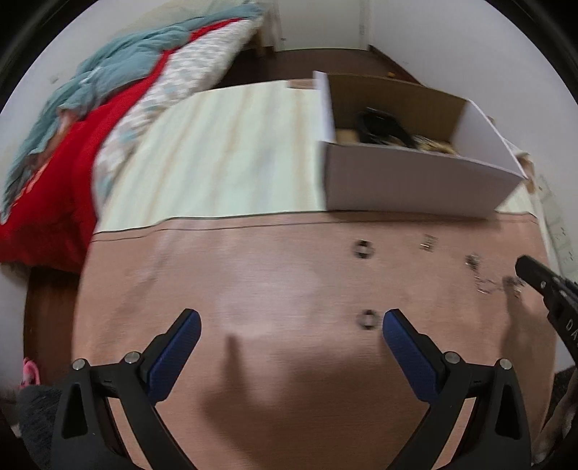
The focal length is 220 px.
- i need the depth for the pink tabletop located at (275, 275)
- about 16.1 centimeters
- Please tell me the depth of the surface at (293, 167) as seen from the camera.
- about 20.4 centimeters
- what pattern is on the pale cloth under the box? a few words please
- soft stripes
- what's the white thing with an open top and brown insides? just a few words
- an open cardboard box
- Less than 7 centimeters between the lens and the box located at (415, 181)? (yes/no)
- no
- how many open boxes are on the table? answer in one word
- one
